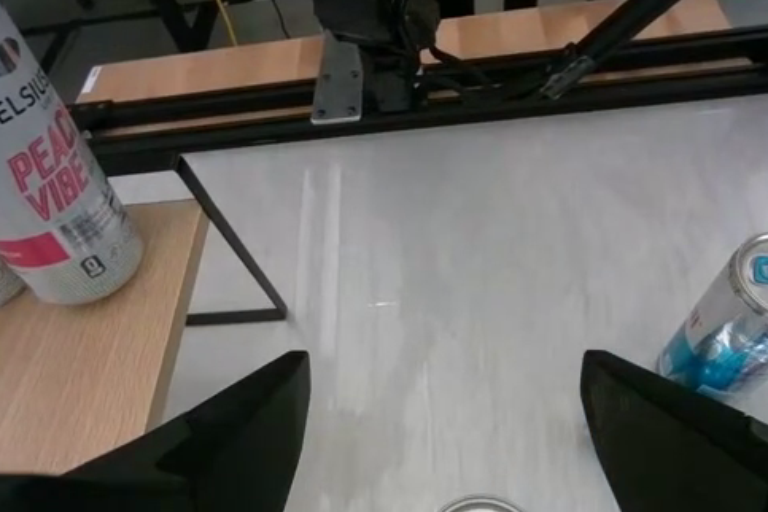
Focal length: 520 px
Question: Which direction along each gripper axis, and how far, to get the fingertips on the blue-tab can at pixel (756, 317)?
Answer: 0.159 m right, 0.041 m down and 0.122 m forward

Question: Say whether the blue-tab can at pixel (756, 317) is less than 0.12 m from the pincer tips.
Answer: no

